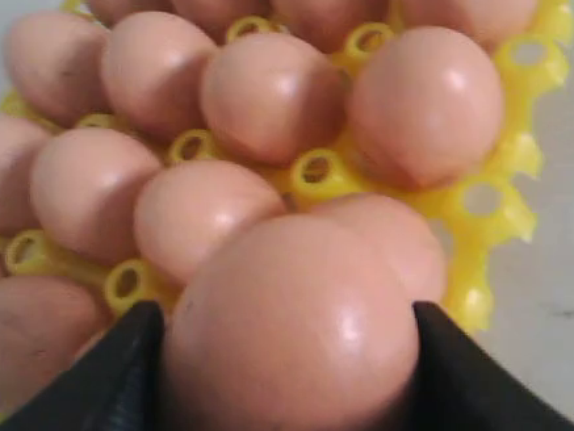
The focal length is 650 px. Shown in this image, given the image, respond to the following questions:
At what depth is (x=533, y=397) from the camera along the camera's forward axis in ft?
0.29

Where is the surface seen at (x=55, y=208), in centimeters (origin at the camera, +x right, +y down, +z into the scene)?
(-7.2, -0.2, 20.4)

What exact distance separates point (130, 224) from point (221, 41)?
82 mm

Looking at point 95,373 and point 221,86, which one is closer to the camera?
point 95,373

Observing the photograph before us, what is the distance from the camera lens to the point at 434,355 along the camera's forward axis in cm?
10.0

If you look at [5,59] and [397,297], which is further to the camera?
[5,59]

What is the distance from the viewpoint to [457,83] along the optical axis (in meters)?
0.17

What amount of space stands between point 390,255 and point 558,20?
101mm

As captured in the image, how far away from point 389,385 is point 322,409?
0.035 ft

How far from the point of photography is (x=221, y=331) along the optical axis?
0.305ft

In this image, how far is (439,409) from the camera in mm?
98

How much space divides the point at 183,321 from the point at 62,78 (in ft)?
0.56

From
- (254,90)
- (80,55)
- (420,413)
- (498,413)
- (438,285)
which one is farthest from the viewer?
(80,55)

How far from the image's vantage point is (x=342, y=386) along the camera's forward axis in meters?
0.09

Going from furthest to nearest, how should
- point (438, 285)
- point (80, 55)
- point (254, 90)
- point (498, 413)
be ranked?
point (80, 55), point (254, 90), point (438, 285), point (498, 413)

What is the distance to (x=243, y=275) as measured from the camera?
0.10m

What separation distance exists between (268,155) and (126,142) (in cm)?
4.8

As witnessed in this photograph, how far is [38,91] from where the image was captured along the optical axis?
9.54 inches

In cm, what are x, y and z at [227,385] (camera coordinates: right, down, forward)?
(-0.8, 2.4, 9.2)

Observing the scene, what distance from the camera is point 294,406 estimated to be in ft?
0.30

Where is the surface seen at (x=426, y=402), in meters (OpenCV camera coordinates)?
(0.022, 0.029, 0.104)

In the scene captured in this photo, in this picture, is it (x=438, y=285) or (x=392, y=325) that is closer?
(x=392, y=325)

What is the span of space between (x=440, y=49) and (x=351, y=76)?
45 mm
